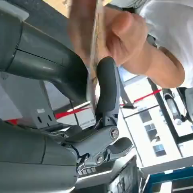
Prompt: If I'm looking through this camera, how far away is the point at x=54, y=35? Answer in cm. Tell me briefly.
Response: From where the picture was taken, the point at x=54, y=35 is about 192.3 cm away.

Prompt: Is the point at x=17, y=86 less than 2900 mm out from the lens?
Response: Yes.

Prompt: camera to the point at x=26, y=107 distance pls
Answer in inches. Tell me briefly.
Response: The z-distance from the camera to the point at x=26, y=107 is 45.1 in.

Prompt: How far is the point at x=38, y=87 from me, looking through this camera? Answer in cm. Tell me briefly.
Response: From where the picture was taken, the point at x=38, y=87 is about 130.9 cm away.

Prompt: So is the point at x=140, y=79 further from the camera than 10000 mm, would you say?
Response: No.

